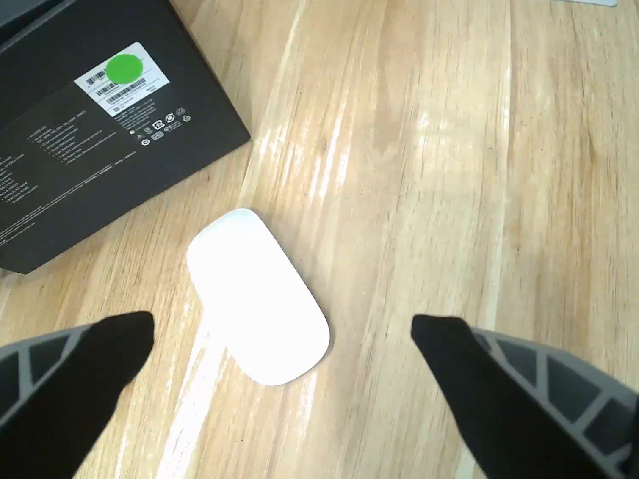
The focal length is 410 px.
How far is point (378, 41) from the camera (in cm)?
30.8
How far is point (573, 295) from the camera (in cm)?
20.9
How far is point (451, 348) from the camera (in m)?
0.093
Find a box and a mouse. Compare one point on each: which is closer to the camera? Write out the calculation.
Box: at (20, 88), depth ≈ 18.1 cm
Mouse: at (261, 306), depth ≈ 24.7 cm
Compare the depths: 18.1 < 24.7
Closer: box
